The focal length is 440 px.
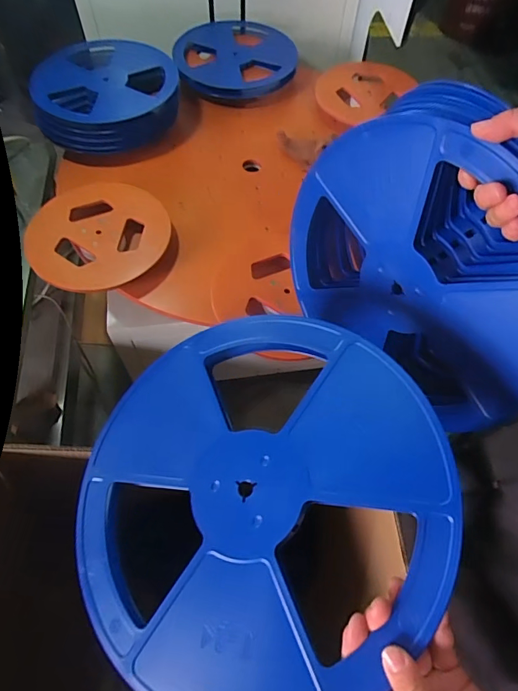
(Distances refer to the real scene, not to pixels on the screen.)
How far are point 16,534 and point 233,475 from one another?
22.35 inches

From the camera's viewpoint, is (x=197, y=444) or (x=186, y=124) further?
(x=186, y=124)

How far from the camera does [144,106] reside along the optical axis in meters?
0.922

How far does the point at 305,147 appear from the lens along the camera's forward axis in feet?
3.152

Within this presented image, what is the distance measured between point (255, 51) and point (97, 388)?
0.961 metres

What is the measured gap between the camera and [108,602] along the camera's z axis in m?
0.364

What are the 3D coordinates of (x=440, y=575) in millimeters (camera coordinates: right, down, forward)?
(125, 158, 304)

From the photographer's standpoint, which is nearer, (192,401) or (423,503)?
(423,503)

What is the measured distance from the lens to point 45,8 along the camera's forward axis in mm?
1296

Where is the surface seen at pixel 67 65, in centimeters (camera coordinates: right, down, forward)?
(-41.4, -60.5, 95.5)

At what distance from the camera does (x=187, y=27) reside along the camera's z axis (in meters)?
1.171

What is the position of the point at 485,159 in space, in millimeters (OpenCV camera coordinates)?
(173, -142, 339)

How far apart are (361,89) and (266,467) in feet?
3.395

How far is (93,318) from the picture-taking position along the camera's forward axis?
4.096 ft

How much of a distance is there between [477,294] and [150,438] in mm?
325

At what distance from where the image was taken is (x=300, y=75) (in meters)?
1.051

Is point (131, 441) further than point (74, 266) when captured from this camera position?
No

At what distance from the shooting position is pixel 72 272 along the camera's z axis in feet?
2.572

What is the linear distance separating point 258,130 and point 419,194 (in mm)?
712

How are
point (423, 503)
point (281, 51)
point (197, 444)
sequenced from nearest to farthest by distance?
point (423, 503) < point (197, 444) < point (281, 51)

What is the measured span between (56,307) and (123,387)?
0.960 ft

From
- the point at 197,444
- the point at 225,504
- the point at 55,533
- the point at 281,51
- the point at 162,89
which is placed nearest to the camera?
the point at 225,504

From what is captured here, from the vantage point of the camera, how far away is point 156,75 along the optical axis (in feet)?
3.141
